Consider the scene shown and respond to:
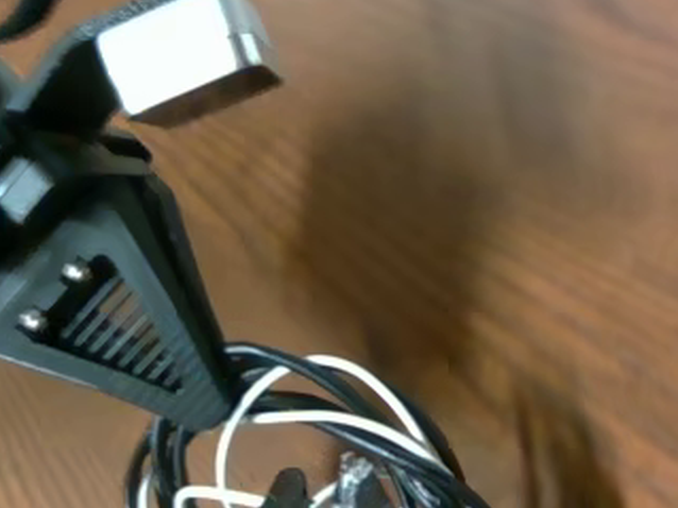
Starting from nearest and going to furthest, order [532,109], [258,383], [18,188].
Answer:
1. [18,188]
2. [258,383]
3. [532,109]

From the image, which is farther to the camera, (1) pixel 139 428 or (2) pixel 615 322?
(1) pixel 139 428

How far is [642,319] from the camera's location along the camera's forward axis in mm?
280

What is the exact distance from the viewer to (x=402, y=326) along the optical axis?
320 mm

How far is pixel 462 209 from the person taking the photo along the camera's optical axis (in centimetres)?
34.6

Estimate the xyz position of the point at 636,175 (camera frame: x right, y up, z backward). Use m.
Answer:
(0.134, 0.035, -0.319)

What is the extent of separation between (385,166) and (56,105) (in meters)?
0.212

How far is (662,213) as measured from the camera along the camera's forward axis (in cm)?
30.4

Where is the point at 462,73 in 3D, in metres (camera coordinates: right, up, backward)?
(0.069, 0.102, -0.400)

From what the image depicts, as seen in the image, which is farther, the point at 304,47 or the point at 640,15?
the point at 304,47

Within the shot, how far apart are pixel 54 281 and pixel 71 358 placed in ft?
0.081

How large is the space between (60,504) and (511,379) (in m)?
0.229

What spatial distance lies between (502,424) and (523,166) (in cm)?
13.3

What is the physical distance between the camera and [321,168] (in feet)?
1.313

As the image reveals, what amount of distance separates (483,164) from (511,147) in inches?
0.63

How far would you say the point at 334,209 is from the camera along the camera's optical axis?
1.242ft

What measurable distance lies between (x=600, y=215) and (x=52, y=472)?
0.299 meters

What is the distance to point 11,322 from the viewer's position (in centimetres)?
19.7

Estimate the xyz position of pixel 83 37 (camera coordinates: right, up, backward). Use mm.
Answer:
(-71, 60, -190)

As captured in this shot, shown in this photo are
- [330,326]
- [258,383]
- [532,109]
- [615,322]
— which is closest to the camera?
[258,383]

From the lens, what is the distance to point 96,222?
192mm

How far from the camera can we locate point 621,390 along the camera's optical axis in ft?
0.875
